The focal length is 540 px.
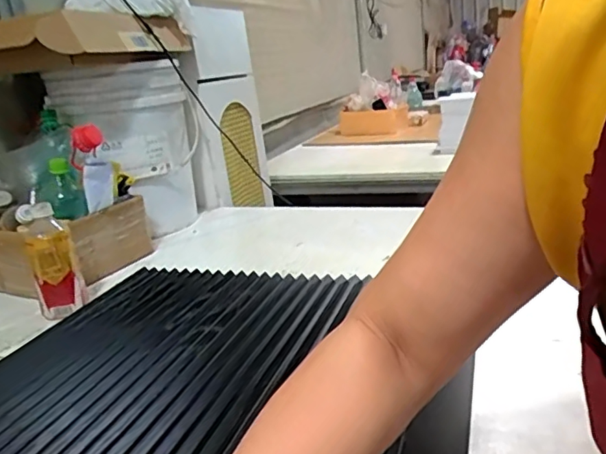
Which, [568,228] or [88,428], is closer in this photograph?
[568,228]

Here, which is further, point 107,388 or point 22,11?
point 22,11

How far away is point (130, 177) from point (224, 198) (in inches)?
15.35

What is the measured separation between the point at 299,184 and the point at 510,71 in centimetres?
168.9

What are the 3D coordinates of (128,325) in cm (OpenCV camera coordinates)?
(-21.2, 12.0, 66.9)

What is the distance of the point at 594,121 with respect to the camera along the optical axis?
0.761 feet

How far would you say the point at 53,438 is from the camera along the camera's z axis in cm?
48.3

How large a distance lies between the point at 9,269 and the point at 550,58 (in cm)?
97.6

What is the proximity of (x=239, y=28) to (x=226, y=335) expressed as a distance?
3.892 feet

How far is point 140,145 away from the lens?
47.34 inches

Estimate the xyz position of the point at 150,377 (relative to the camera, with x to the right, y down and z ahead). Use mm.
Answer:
(-156, 155, 564)

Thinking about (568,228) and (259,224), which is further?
(259,224)

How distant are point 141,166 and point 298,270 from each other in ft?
1.458

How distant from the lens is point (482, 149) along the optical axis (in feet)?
0.912

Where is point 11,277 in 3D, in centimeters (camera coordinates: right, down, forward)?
(-52.0, 9.0, 98.9)

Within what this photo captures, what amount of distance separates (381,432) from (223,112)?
1.279 metres

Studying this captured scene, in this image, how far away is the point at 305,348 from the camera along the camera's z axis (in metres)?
0.590

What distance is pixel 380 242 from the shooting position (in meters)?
1.070

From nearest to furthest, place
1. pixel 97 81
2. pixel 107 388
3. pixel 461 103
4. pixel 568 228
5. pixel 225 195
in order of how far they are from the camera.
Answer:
1. pixel 568 228
2. pixel 107 388
3. pixel 97 81
4. pixel 225 195
5. pixel 461 103

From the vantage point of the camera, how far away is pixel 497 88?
271 mm

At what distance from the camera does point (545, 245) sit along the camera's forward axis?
27.3 centimetres

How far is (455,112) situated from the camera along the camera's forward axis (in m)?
2.183

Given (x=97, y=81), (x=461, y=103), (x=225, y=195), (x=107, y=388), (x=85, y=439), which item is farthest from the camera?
(x=461, y=103)
